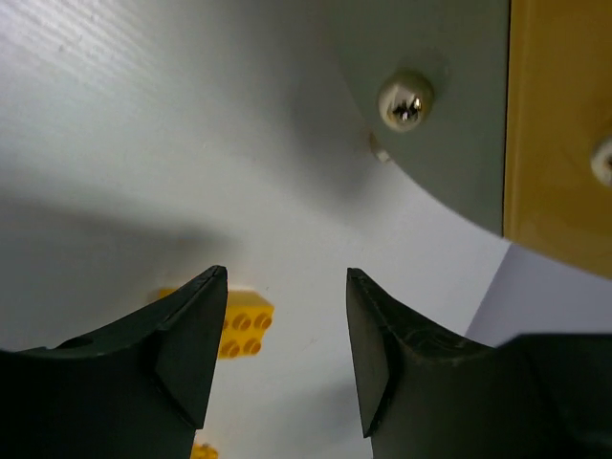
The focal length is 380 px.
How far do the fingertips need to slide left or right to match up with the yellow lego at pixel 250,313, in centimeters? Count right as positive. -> -2.1
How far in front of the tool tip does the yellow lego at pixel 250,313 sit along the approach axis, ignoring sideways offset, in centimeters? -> 1.2
